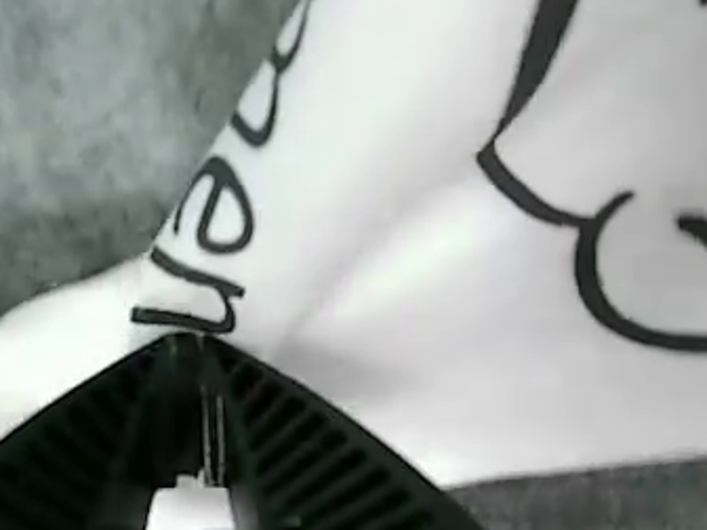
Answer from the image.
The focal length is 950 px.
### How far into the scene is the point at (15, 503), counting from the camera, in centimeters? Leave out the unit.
9.5

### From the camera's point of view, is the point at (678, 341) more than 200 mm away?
No.

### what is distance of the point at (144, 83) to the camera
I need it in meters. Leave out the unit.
0.126

